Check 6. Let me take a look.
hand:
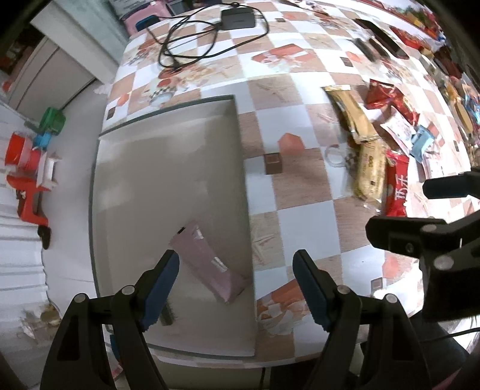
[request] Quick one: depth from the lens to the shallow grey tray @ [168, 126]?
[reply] Its depth is about 9 in.
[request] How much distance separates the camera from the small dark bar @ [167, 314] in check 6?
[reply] That's 7 in.
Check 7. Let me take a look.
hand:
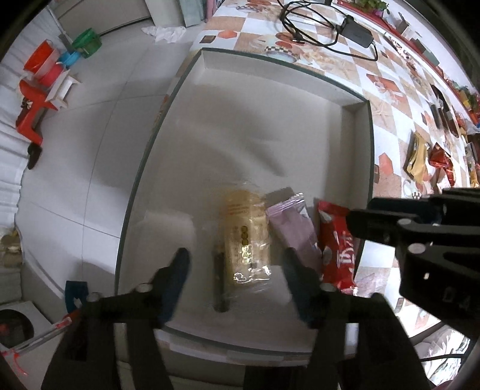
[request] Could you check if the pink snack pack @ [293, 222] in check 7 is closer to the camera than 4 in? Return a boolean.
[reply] false
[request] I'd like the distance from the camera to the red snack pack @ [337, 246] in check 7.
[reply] About 5 in from the camera.
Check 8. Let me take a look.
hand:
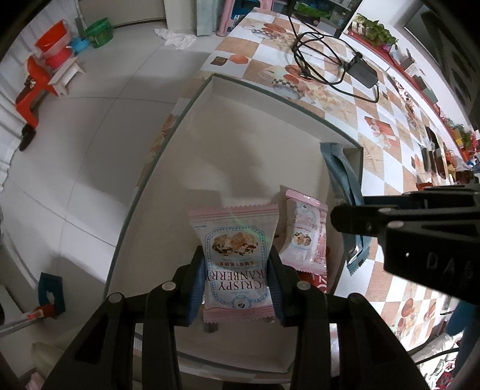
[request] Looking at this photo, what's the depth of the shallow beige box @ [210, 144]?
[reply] About 7 in.
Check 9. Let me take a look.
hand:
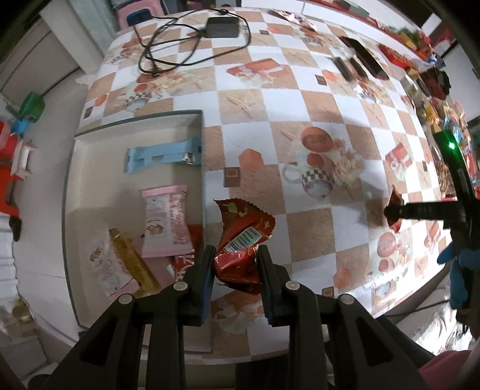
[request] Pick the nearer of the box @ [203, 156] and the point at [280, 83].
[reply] The box @ [203, 156], it seems.
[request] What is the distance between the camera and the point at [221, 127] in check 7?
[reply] 7 in or so.
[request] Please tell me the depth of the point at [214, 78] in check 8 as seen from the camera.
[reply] Estimated at 7 in.
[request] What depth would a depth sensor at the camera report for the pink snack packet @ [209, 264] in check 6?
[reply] Estimated at 7 in.
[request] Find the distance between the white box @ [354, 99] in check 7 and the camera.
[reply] It's roughly 6 in from the lens.
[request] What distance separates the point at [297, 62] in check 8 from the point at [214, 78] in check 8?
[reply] 6 in or so.
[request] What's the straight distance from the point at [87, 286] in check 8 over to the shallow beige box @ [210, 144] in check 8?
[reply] My estimate is 36 in.
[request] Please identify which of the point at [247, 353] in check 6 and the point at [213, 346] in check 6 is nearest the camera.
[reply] The point at [247, 353] in check 6 sits closer.
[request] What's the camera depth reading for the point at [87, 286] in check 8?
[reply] The camera is 24 in from the point at [87, 286] in check 8.
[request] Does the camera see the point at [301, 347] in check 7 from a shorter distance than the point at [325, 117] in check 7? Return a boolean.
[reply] true
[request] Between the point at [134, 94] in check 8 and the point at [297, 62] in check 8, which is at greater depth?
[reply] The point at [134, 94] in check 8 sits farther back.
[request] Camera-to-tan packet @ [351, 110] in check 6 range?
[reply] The depth is 7 in.
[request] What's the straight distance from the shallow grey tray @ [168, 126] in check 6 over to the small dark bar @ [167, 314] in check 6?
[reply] It comes to 9 in.
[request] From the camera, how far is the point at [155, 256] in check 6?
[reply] About 8 in.
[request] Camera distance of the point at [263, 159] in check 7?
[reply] Its depth is about 7 in.
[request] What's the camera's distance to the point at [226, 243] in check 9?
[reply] The point at [226, 243] in check 9 sits about 4 in away.
